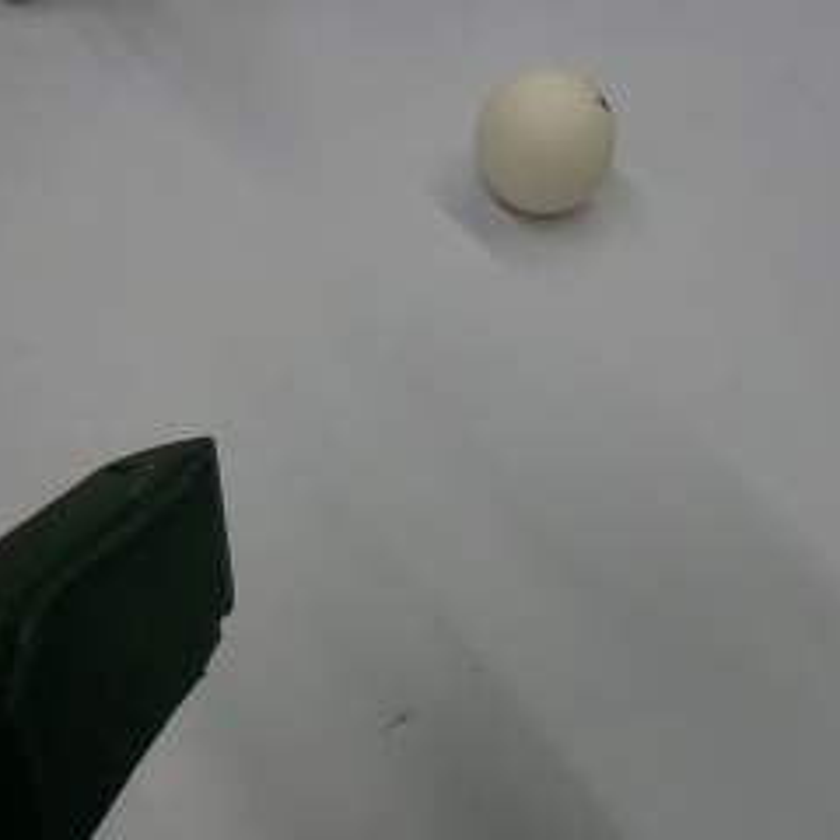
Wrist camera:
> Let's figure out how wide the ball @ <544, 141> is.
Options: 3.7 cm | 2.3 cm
3.7 cm
